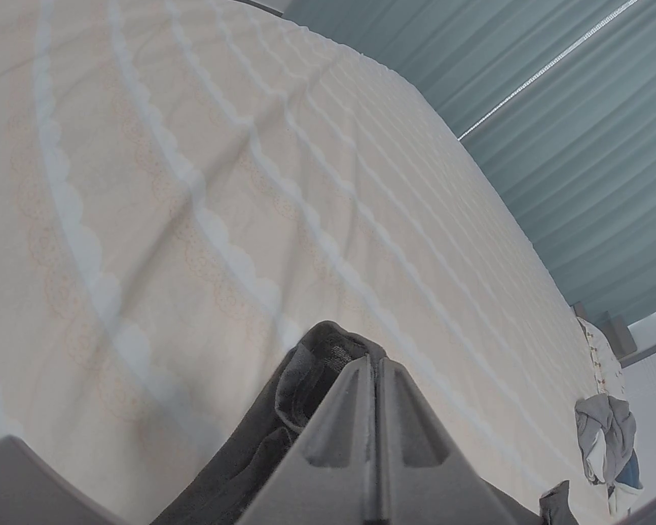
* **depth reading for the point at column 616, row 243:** 0.963 m.
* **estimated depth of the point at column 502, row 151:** 1.171 m.
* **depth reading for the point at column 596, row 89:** 0.712 m.
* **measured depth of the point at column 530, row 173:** 1.128 m.
